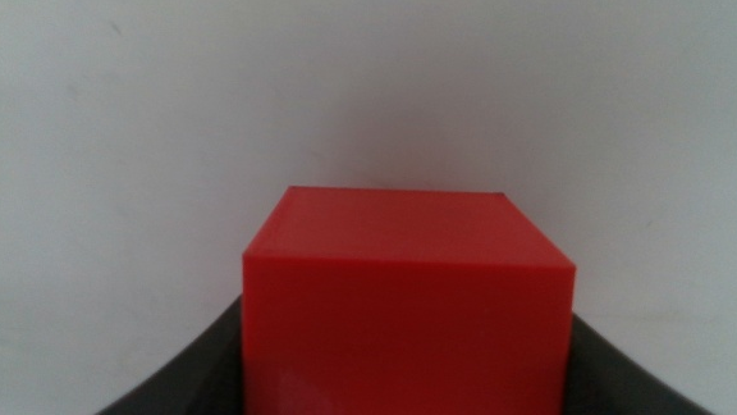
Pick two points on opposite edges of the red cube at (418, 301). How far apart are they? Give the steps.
Actual span ≈ 5.3 cm
Endpoints: (242, 301), (572, 301)
Apparent span = 572 − 242 = 330 px
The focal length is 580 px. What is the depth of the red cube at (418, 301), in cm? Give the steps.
Distance from the camera = focal length × actual span / apparent span = 580 × 5.3 / 330 = 9.3 cm
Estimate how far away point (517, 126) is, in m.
0.145
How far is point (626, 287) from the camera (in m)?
0.149
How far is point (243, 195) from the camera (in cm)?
15.1
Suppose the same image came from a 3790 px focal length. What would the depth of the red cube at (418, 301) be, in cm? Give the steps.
Distance from the camera = focal length × actual span / apparent span = 3790 × 5.3 / 330 = 60.9 cm
